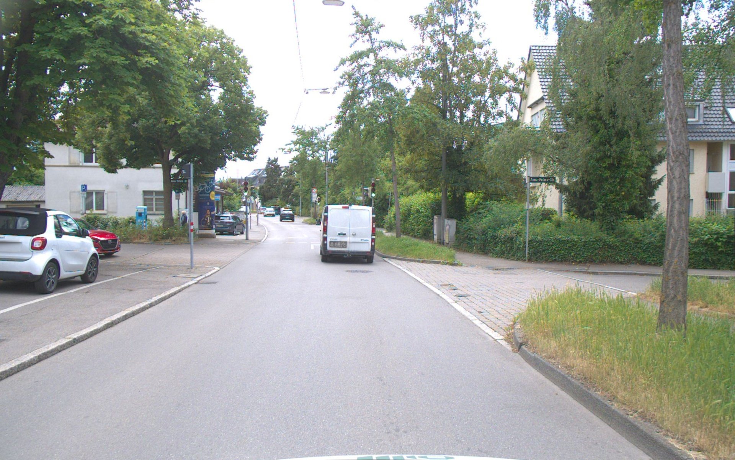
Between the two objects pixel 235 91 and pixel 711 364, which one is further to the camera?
pixel 235 91

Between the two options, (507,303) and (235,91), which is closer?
(507,303)

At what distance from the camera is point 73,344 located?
778cm

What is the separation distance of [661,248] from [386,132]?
13706 millimetres

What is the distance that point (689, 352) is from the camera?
17.3 feet

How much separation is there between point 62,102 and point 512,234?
1785cm

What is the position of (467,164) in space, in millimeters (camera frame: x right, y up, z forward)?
(5188, 3230, 33913)

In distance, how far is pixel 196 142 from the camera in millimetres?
33977

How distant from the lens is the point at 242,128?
104 feet

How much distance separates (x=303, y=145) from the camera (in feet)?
260

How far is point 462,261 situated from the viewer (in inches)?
854

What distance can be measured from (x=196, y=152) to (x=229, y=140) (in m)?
2.50

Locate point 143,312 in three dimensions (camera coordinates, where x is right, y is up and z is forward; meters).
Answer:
(-3.87, -1.39, 10.42)

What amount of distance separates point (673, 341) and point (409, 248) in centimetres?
1804

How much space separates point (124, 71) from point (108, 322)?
9.20 m

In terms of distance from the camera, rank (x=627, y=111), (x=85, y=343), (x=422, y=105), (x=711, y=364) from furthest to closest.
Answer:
(x=422, y=105) → (x=627, y=111) → (x=85, y=343) → (x=711, y=364)

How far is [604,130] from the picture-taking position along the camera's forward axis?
20255 millimetres

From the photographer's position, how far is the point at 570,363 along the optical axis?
238 inches

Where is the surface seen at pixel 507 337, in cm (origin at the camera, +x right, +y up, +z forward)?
(179, -141, 825)

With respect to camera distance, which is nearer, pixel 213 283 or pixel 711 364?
pixel 711 364

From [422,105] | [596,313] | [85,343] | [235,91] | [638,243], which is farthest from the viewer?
[235,91]

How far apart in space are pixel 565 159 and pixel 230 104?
20568mm

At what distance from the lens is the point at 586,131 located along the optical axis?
76.9 feet
